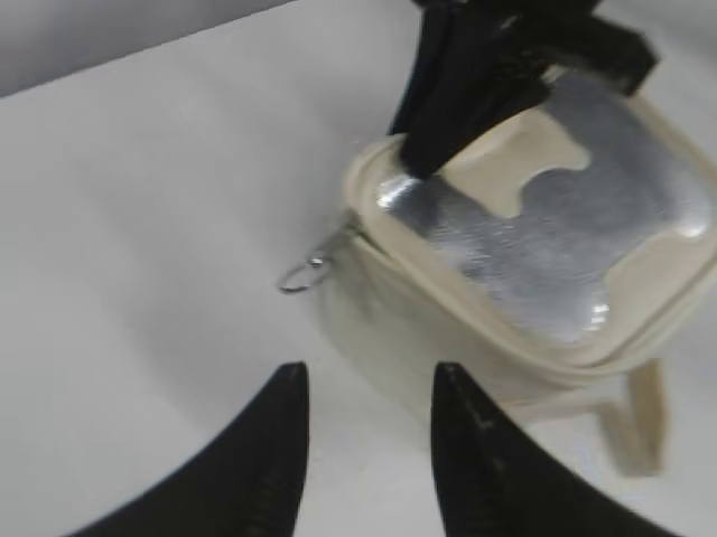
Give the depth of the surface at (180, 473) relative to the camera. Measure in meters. 0.076
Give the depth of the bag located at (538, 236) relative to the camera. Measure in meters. 0.265
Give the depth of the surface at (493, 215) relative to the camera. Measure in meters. 0.269
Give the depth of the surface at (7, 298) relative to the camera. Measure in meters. 0.349
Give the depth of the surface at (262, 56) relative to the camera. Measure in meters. 0.496
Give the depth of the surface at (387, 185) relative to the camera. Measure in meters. 0.267
